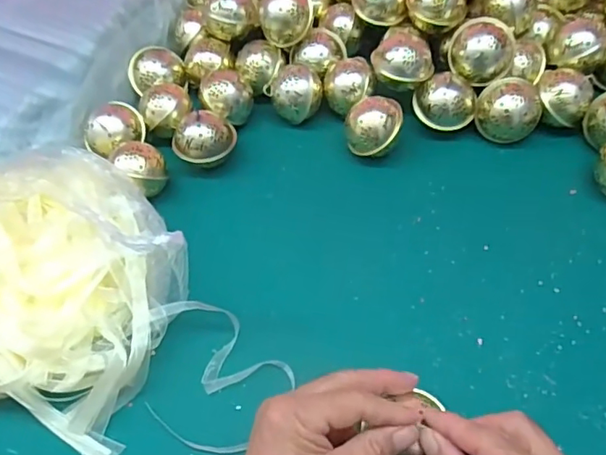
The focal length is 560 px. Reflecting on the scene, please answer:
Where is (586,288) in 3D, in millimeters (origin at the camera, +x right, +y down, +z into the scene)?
(244, 53, 484)

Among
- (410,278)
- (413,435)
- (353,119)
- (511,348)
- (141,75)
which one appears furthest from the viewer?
(141,75)

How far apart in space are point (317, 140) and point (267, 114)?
7.1cm

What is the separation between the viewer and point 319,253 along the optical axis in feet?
1.699

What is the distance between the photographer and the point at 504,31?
0.598 meters

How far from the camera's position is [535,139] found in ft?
1.992

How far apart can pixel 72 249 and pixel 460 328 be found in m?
0.333

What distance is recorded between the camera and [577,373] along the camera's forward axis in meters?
0.437

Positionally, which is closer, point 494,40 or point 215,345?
point 215,345

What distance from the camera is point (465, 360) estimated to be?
17.46 inches

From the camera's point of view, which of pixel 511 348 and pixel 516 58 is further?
pixel 516 58

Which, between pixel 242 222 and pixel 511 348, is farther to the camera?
pixel 242 222

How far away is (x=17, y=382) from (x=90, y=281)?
0.093 m

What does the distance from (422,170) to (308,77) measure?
0.156 m

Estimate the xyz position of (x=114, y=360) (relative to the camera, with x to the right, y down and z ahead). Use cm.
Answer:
(-14.2, 10.0, 41.3)

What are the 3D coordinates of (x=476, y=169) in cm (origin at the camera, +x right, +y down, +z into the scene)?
(17.6, -5.9, 57.4)

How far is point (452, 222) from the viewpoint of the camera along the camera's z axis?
53.4 cm

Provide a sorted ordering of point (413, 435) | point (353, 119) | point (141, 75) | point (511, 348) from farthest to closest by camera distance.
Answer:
point (141, 75) → point (353, 119) → point (511, 348) → point (413, 435)

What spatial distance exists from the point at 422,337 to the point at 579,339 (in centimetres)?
12.6

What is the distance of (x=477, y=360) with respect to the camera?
44.3 centimetres

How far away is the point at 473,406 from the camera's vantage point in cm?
41.8

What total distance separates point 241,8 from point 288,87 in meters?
0.123

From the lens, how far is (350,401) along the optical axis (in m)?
0.332
